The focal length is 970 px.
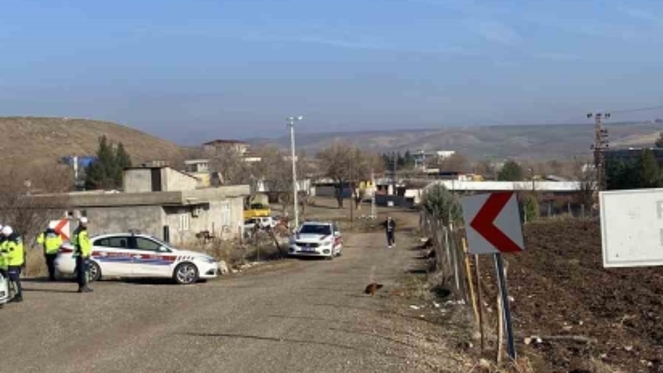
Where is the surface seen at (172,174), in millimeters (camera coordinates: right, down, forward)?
(-9843, -733, 60799)

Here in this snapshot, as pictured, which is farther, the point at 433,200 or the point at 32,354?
the point at 433,200

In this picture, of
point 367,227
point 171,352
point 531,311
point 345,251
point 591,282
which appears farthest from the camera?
point 367,227

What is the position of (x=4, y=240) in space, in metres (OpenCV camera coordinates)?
(-6.64, 1.10, 19.92)

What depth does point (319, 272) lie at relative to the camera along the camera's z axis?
2975cm

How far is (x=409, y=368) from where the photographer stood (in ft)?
33.9

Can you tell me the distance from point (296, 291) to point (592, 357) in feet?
32.2

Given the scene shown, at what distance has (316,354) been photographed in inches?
455

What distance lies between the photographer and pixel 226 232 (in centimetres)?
5630

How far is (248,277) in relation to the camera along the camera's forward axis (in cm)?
2855

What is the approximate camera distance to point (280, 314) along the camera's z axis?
51.7ft

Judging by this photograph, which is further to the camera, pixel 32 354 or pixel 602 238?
pixel 32 354

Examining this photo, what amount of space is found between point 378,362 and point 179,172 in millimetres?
53655

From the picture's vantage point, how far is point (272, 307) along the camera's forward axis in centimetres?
1680

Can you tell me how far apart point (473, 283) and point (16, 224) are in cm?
3941

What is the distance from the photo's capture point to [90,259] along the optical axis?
994 inches

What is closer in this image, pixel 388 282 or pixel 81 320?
pixel 81 320

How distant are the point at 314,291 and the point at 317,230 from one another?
21313mm

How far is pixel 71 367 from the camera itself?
11472mm

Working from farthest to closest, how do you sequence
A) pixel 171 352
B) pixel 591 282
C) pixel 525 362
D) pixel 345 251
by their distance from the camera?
pixel 345 251 → pixel 591 282 → pixel 171 352 → pixel 525 362

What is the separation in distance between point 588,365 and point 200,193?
145 ft

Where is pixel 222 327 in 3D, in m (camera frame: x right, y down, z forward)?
(-1.60, 2.08, 14.33)

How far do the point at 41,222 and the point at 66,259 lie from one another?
2399cm
